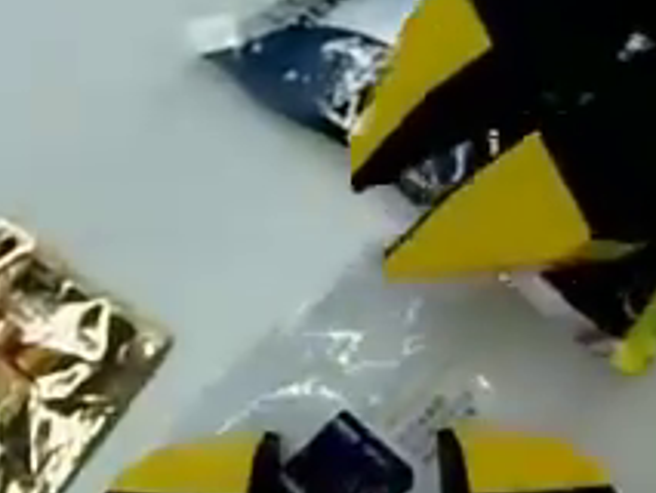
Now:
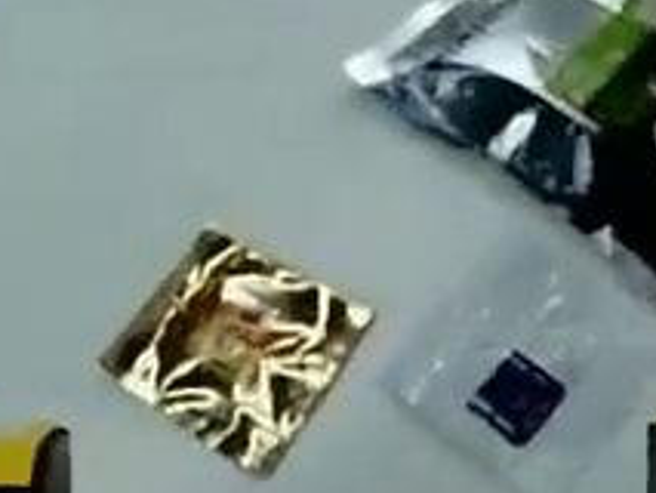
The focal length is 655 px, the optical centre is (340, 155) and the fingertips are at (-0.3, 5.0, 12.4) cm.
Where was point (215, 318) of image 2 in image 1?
out of view
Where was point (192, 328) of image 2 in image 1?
out of view
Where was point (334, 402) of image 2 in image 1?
[108, 453]
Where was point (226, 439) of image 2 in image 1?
out of view
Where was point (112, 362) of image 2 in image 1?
out of view
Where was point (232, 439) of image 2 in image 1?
out of view
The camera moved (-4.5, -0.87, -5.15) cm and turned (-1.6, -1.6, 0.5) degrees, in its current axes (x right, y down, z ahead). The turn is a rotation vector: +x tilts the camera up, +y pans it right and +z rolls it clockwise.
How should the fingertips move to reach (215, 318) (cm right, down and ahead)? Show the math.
Same point in image 1: out of view, so can't triangulate
Depth ≈ 19.7 cm
Right of the camera ≈ -3.9 cm
Down from the camera ≈ 5.1 cm
Offset = (right, down, depth) − fingertips = (-3.9, 5.1, 19.7) − (-0.3, 5.0, 12.4) = (-3.6, 0.1, 7.3) cm
Between the fingers? no
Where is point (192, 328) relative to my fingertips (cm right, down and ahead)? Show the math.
Same point in image 1: out of view, so can't triangulate
Depth ≈ 19.6 cm
Right of the camera ≈ -4.6 cm
Down from the camera ≈ 5.4 cm
Offset = (right, down, depth) − fingertips = (-4.6, 5.4, 19.6) − (-0.3, 5.0, 12.4) = (-4.3, 0.4, 7.2) cm
Between the fingers? no
